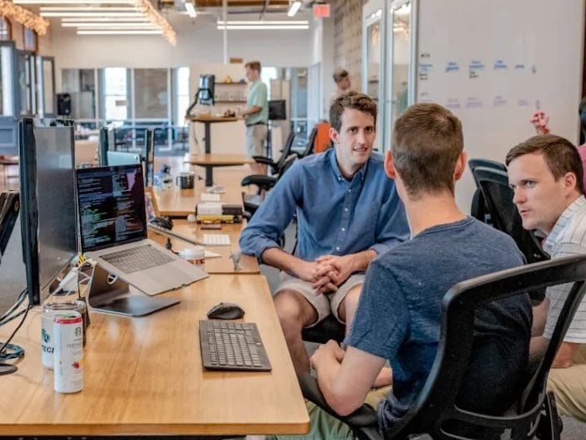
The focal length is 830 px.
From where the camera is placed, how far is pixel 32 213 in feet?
6.32

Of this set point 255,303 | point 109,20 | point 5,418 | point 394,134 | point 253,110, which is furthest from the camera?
point 109,20

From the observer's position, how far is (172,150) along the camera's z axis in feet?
68.2

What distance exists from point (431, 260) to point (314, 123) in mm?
17124

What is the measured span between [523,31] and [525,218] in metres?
3.45

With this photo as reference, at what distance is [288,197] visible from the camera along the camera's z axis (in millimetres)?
3204

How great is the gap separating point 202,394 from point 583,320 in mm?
1004

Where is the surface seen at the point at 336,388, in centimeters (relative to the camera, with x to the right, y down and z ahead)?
(9, 34, 169)

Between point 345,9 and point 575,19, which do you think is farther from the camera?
point 345,9

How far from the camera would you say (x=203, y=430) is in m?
1.51

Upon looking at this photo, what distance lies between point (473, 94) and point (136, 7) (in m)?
9.46

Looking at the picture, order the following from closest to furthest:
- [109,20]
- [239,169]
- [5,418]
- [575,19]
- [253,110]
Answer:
[5,418] → [575,19] → [239,169] → [253,110] → [109,20]

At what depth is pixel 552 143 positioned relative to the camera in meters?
2.31

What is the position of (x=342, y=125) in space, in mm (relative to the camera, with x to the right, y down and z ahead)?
(189, -362, 3209)

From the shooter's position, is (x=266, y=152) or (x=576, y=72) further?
(x=266, y=152)

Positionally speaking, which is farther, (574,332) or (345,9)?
(345,9)

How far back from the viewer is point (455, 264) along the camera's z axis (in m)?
1.65

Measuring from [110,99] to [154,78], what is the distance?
1264mm

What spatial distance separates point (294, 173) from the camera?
3.22 m

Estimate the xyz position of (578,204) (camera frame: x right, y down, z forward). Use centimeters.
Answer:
(76, -4, 228)

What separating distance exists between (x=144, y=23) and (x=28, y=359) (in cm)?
1570

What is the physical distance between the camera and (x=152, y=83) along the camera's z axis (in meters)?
21.3

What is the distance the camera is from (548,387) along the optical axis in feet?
7.32
